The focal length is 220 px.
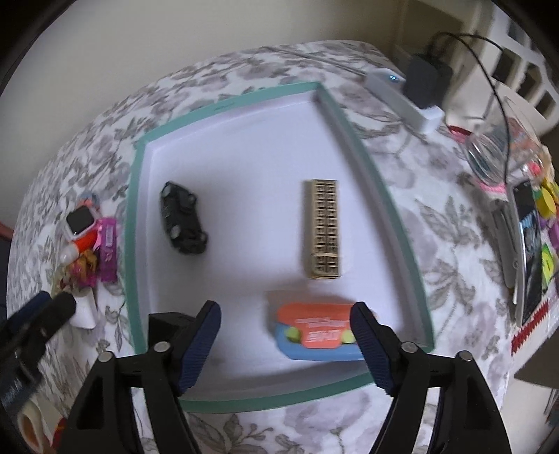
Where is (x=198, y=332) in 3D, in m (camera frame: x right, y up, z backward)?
(-0.039, -0.039, -0.088)

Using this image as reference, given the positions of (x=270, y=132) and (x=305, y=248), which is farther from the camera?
(x=270, y=132)

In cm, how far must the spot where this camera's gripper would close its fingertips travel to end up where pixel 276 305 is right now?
3.5

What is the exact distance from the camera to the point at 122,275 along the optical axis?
7.35 inches

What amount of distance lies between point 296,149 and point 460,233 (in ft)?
0.625

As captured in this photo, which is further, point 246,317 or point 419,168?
point 419,168

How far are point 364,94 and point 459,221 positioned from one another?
0.205 metres

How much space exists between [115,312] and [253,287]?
6.56 inches

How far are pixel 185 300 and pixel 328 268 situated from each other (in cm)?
12.4

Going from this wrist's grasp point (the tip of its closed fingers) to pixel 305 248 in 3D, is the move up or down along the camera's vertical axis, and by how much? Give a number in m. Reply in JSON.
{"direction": "up", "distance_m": 0.034}

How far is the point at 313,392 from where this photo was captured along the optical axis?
12.5 centimetres

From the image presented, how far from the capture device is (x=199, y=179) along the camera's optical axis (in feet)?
0.666

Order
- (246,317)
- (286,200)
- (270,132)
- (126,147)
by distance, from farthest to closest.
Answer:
(126,147)
(270,132)
(286,200)
(246,317)

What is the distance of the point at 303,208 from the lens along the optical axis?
0.598ft

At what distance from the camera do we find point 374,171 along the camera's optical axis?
16.2 cm

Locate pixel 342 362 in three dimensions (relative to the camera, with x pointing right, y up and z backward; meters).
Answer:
(0.045, -0.090, -0.144)

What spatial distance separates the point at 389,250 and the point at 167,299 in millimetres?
200

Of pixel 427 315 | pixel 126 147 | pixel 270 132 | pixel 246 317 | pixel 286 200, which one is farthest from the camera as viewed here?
pixel 126 147

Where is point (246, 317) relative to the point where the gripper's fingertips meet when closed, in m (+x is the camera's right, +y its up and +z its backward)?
(-0.030, -0.020, -0.032)

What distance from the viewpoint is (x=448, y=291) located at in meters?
0.150

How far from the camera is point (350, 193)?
0.183m

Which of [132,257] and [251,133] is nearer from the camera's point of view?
[132,257]

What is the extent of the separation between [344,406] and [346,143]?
243mm

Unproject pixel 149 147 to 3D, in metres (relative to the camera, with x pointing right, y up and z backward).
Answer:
(-0.173, 0.127, -0.216)

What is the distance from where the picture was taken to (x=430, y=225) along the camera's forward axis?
6.65 inches

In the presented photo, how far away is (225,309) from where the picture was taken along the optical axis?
165 millimetres

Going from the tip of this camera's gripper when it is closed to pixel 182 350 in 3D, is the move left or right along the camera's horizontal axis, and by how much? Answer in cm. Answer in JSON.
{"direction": "left", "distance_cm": 4.3}
